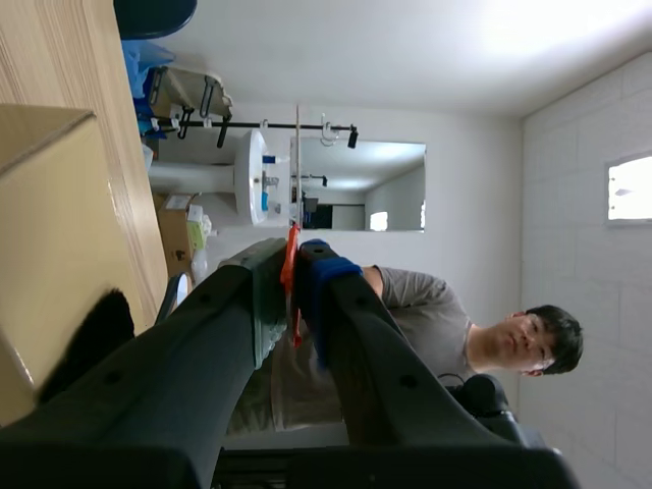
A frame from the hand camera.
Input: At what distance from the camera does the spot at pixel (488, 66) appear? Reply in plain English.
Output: Looking through the camera, the spot at pixel (488, 66) is about 1909 mm away.
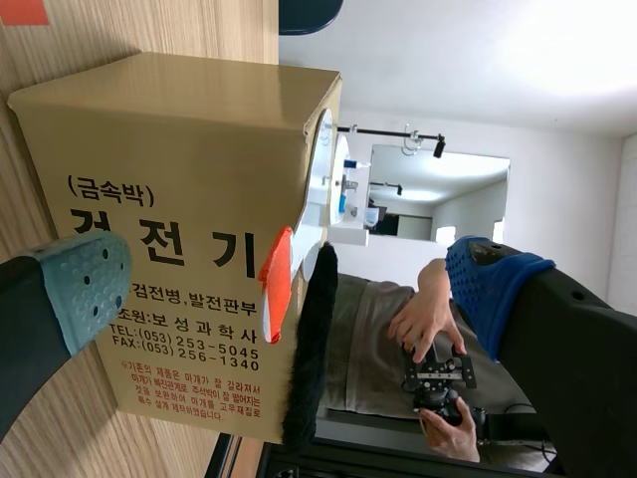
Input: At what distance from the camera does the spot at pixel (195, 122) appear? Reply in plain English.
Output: Looking through the camera, the spot at pixel (195, 122) is about 119 mm away.
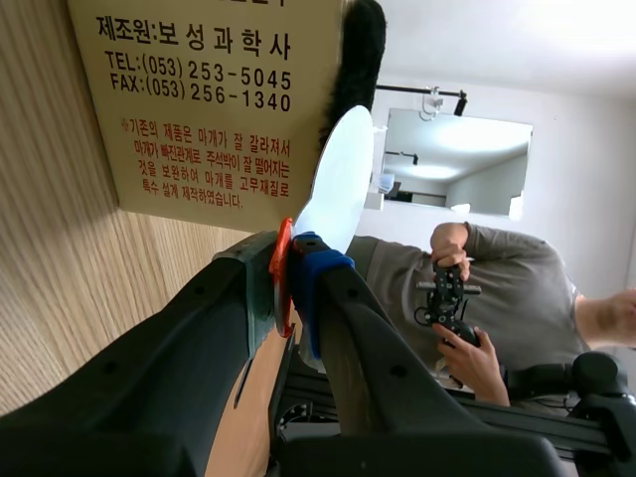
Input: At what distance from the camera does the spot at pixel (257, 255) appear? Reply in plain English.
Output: Looking through the camera, the spot at pixel (257, 255) is about 99 mm away.
